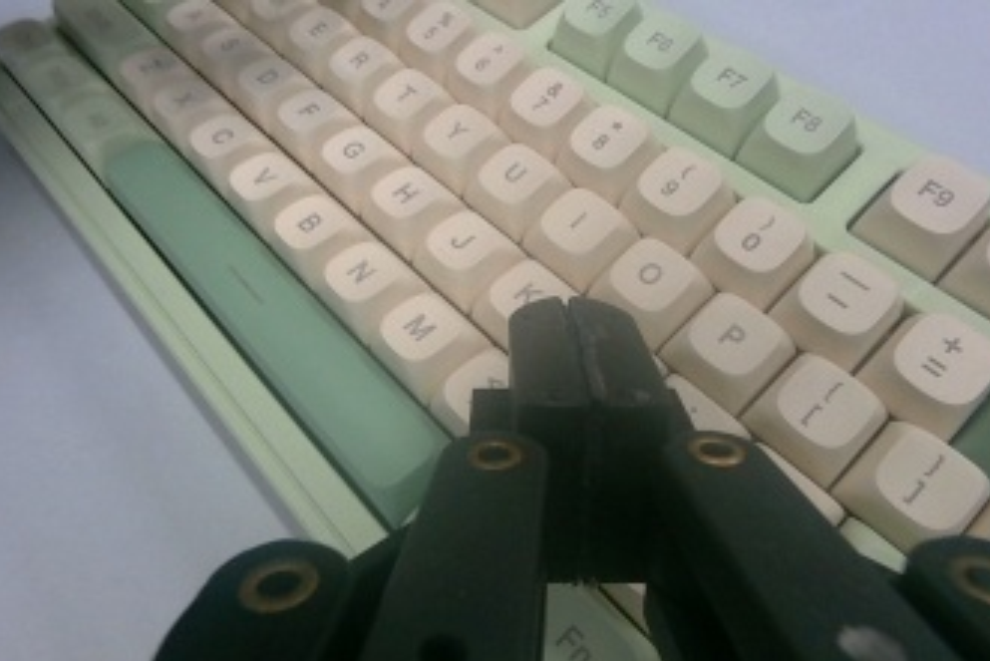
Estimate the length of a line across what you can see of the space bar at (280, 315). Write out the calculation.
Real size ≈ 1.7 cm
Edges: (242, 351), (307, 292)
Size in the image = √((307 − 242)² + (351 − 292)²) = 88 px
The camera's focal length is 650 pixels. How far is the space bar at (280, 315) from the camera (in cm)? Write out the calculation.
Depth = focal length × real size / size in the image = 650 × 1.7 / 88 = 12.6 cm
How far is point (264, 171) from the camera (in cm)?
14.6
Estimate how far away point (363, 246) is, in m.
0.134
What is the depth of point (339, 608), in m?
0.056
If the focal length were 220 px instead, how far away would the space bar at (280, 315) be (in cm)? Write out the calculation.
Depth = focal length × real size / size in the image = 220 × 1.7 / 88 = 4.2 cm
